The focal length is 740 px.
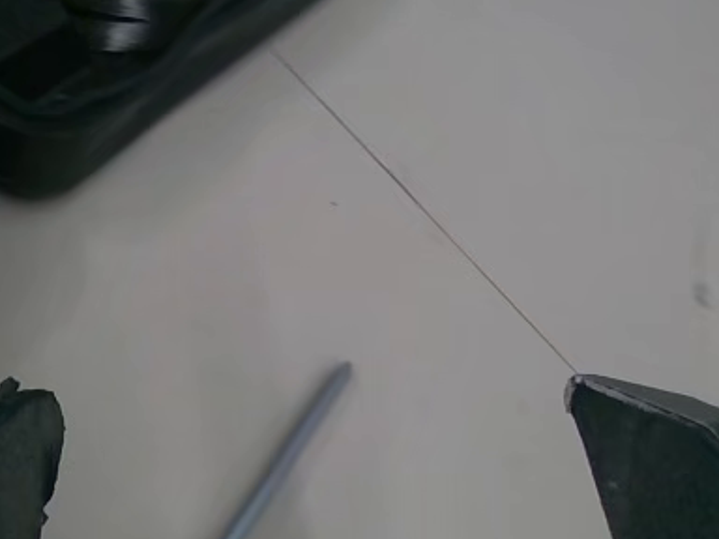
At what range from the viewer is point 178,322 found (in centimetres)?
19.1

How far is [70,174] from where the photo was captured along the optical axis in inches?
7.55

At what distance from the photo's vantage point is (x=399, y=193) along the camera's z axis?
251 millimetres

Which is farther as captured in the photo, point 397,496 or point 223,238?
point 223,238

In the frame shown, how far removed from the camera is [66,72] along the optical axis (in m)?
0.210

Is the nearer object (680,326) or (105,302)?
(105,302)

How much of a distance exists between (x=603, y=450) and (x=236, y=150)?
17.0 centimetres

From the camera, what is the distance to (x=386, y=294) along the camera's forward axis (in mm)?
223

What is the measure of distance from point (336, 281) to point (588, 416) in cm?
12.6

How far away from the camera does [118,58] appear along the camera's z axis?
0.721 feet

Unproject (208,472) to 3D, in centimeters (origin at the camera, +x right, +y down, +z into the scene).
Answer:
(-3.6, 4.8, 16.8)

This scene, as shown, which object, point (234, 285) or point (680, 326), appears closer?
point (234, 285)

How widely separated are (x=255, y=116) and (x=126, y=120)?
0.058 meters

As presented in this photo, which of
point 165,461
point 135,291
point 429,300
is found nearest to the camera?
point 165,461

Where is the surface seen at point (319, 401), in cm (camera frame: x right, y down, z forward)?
(-1.1, 3.5, 19.1)

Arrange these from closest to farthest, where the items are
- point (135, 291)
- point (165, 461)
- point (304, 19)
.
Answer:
point (165, 461)
point (135, 291)
point (304, 19)

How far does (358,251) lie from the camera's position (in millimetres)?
229

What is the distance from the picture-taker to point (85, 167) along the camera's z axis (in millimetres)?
196

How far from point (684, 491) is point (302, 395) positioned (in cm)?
12.4

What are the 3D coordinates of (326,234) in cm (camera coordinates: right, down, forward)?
(-1.1, -1.0, 22.9)

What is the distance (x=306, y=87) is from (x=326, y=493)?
153 mm

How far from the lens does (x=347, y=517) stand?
6.85 inches

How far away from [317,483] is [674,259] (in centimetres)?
17.0
